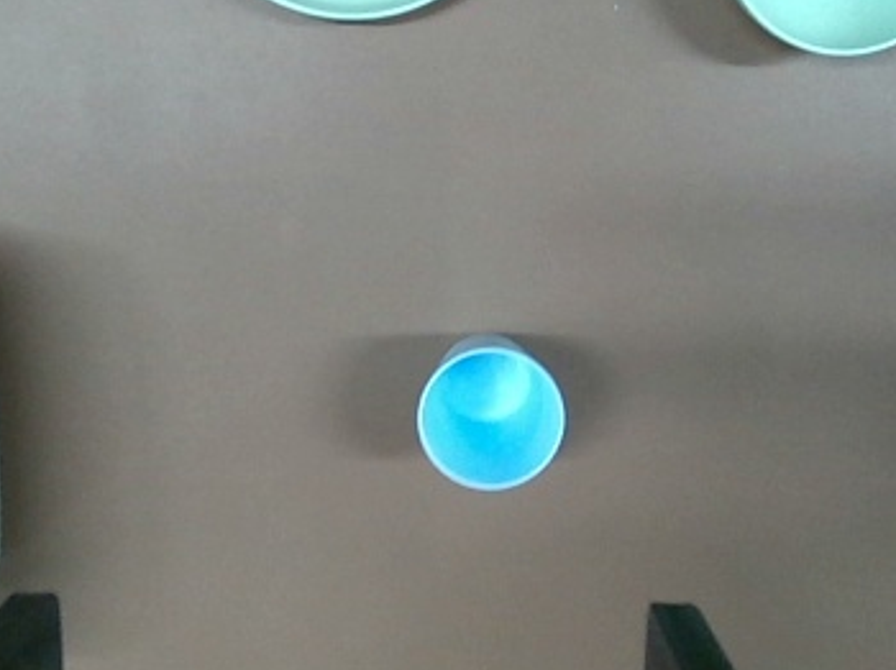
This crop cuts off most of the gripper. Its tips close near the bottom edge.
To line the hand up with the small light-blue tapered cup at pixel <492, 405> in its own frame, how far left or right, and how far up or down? 5.4 centimetres right, 4.9 centimetres down
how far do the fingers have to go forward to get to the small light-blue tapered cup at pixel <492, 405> 42.5 centimetres
